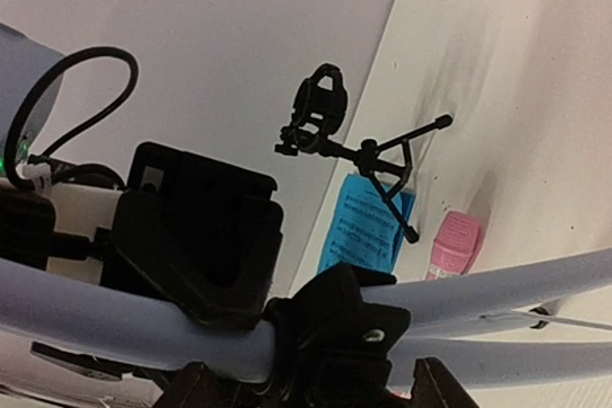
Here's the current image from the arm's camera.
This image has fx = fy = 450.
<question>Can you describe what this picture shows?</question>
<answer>Pale tubes with black clamps and brackets cross the view in front of a white surface holding a small black tripod-like stand, a blue rectangular item and a pink object.</answer>
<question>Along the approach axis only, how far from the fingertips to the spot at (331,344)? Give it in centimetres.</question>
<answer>1.5 cm</answer>
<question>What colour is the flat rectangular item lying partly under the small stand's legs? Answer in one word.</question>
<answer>Blue</answer>
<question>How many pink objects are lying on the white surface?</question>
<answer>There is one pink object on the white surface.</answer>
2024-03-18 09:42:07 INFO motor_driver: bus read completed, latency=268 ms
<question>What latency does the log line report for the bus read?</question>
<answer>The log line reports a latency of 268 ms.</answer>
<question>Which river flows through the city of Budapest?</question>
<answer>The Danube</answer>
